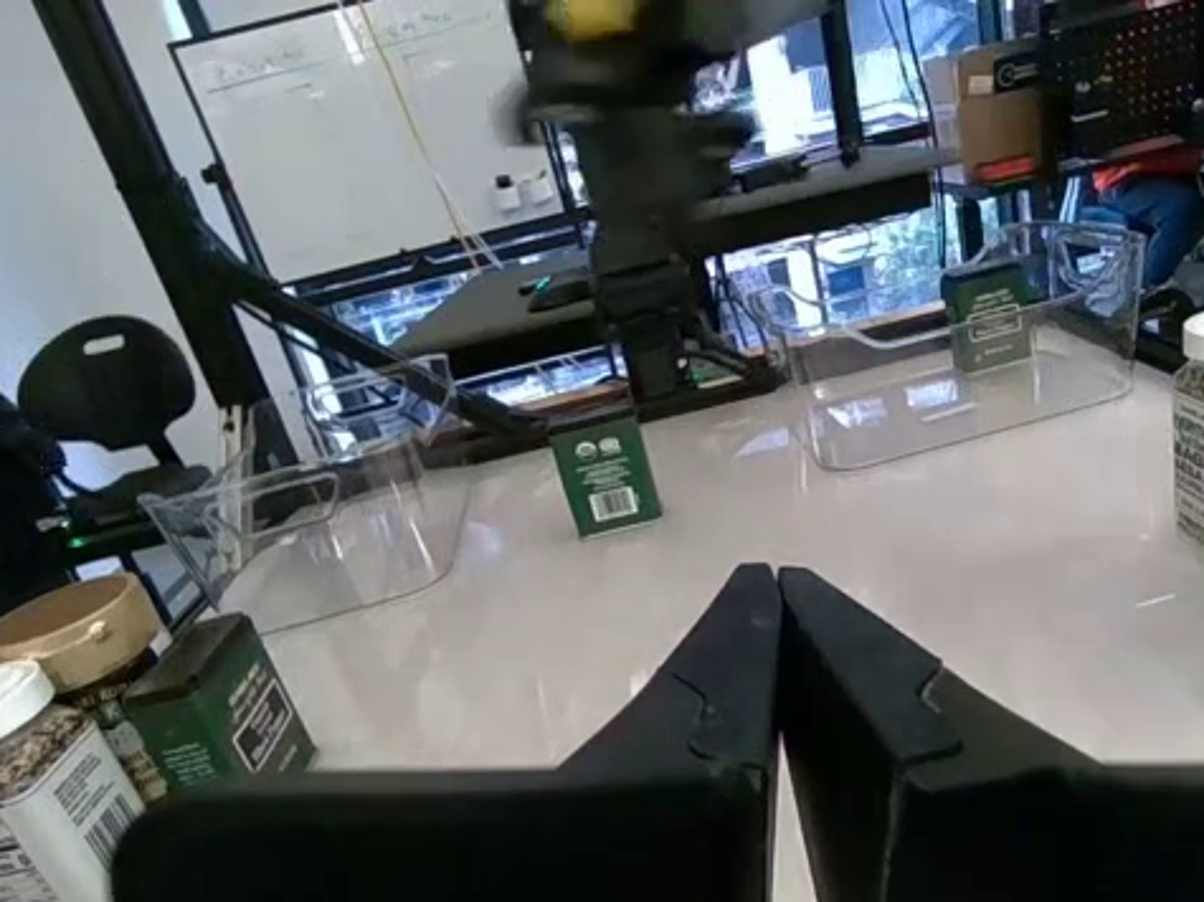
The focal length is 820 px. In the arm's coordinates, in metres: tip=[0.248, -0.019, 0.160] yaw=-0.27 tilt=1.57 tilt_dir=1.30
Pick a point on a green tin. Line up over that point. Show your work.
Green tin: pixel (609, 477)
Where the gripper would land: below the image
Gap right in the image ≈ -0.095 m
Gap up in the image ≈ 0.404 m
Image right, in the arm's axes = (cos(yaw), sin(yaw)) = (cos(-0.27), sin(-0.27)) = (0.964, -0.267)
Image up, in the arm's axes = (-sin(yaw), cos(yaw)) = (0.267, 0.964)
Move = gap right * image right + gap up * image up = -0.095 * (0.964, -0.267) + 0.404 * (0.267, 0.964) = (0.016, 0.415) m
Goal = tip + move = (0.248, -0.019) + (0.016, 0.415) = (0.264, 0.396) m
Distance to move = sqrt(0.016^2 + 0.415^2) = 0.415 m
Lined up before the move (within 0.02 m)? 0.415 >= 0.02, so no
